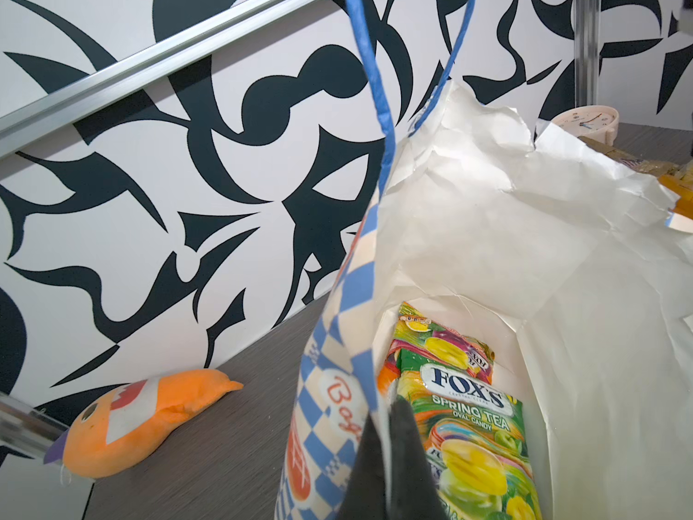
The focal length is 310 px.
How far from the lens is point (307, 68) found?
47.4 cm

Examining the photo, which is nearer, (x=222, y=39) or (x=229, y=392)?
(x=222, y=39)

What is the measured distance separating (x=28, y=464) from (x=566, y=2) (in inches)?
47.11

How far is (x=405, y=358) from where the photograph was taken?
244mm

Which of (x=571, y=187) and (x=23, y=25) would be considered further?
(x=23, y=25)

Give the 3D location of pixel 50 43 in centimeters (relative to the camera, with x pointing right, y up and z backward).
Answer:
(-32.7, 22.7, -38.4)

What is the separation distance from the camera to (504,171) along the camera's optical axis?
0.700 feet

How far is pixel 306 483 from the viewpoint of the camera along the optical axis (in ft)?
0.317

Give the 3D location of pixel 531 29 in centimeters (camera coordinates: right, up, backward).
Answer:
(37.2, 43.4, -55.5)

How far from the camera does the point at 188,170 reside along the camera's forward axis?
0.484 meters

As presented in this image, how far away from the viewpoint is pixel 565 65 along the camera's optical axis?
612 mm

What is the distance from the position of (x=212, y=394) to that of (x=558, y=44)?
2.922ft

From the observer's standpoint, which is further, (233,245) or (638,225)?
(233,245)

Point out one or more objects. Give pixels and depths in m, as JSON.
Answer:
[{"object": "paper bag", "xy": [556, 266], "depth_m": 0.236}]

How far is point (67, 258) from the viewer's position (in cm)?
48.3

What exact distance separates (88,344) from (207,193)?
11.16 inches

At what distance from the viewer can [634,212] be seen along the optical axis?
0.195 m

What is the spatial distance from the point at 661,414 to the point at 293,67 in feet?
1.789
